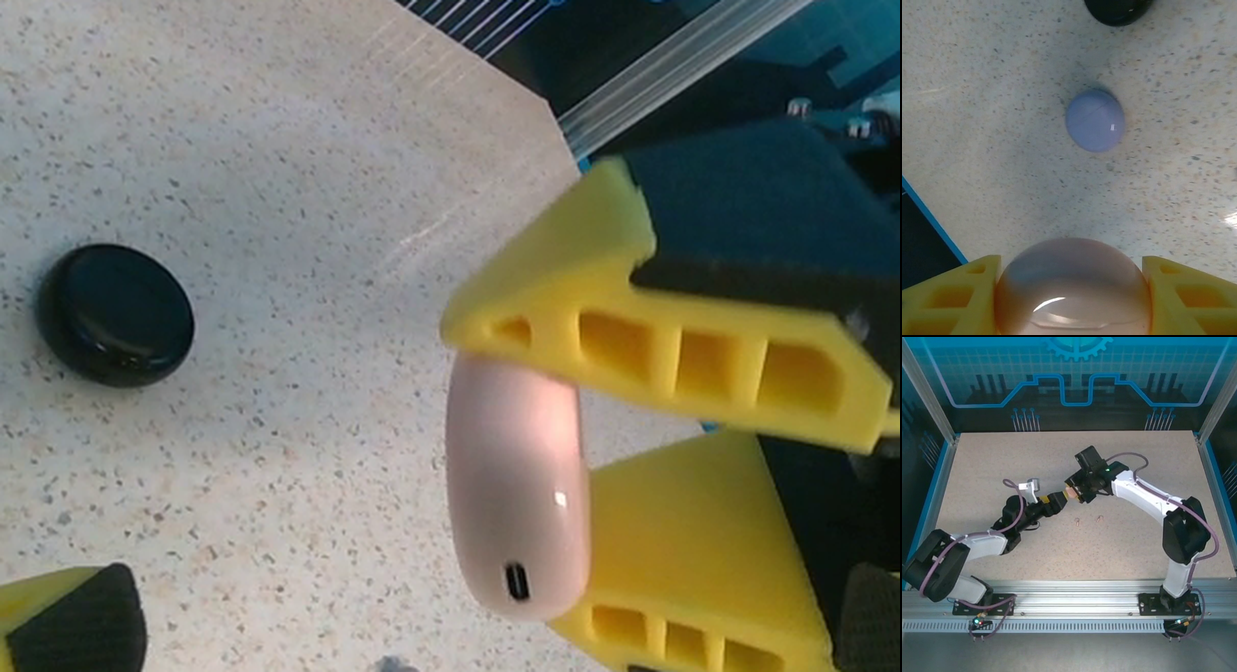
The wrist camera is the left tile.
Depth to the round pinkish-beige charging case at pixel [517, 491], please.
Roughly 4.5 in
What depth would a depth sensor at the camera report for the black case at pixel [116, 315]?
Roughly 9.8 in
Please tell me the depth of the surface at [894, 269] as seen from the camera.
Roughly 3.4 in
what depth is the surface at [202, 577] at
Roughly 9.8 in
